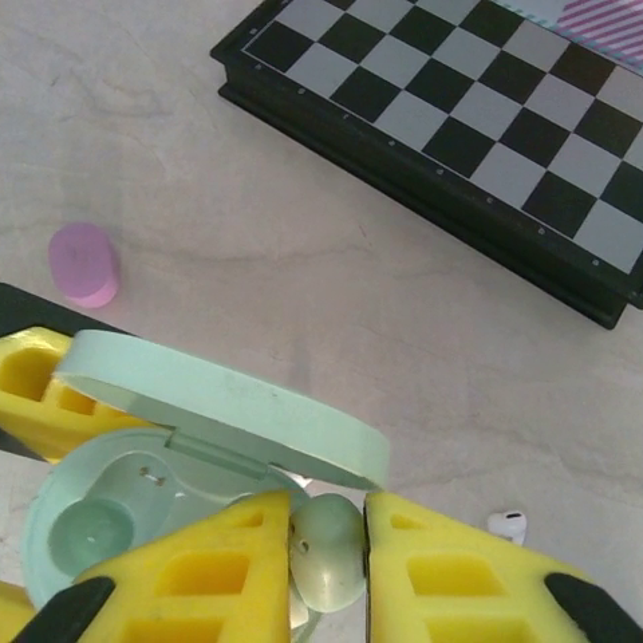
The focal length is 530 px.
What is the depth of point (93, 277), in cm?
34.8
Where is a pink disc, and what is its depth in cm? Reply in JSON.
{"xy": [82, 260], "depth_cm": 35.1}
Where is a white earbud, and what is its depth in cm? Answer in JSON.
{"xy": [508, 525], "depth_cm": 31.2}
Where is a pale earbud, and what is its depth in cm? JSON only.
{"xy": [327, 528], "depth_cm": 8.6}
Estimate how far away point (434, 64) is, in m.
0.40
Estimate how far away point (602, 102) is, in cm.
38.6
